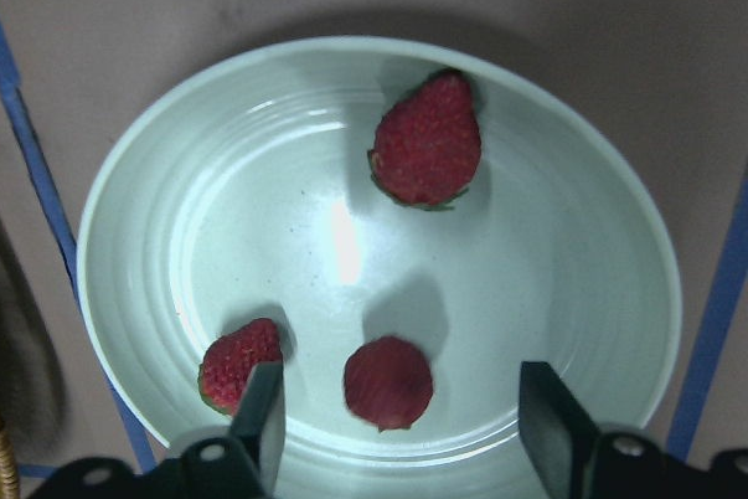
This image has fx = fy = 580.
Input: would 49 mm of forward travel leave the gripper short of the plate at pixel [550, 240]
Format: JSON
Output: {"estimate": false}
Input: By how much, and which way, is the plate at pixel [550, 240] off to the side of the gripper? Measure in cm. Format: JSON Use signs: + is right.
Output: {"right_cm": 4.7}
